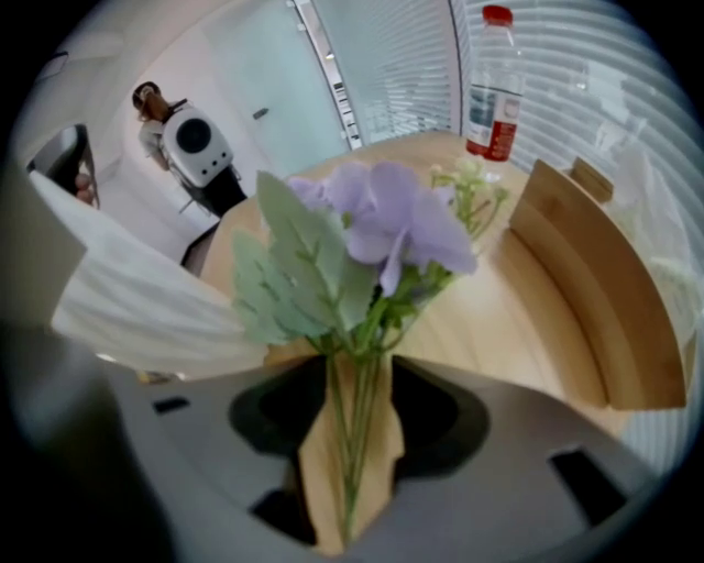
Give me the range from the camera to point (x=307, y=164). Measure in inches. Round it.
The depth is 76 in.
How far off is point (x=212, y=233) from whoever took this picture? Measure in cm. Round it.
Its depth is about 223 cm.
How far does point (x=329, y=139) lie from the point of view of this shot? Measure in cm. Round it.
It's about 172 cm away.
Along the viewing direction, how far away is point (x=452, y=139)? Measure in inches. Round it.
I'd estimate 11 in.
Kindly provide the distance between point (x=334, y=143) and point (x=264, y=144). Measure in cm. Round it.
About 89 cm apart.
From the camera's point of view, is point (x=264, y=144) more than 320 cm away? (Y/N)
N.
